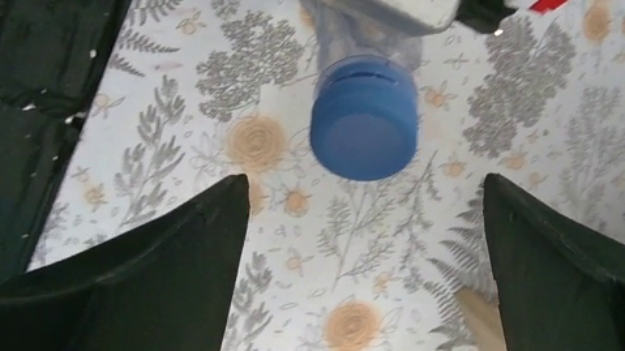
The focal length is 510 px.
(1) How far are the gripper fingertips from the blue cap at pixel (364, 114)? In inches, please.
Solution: 0.9 in in a straight line.
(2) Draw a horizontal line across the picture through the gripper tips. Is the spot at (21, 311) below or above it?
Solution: The spot at (21, 311) appears below the gripper tips in the picture.
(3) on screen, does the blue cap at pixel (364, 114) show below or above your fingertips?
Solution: In the picture, the blue cap at pixel (364, 114) is above the fingertips.
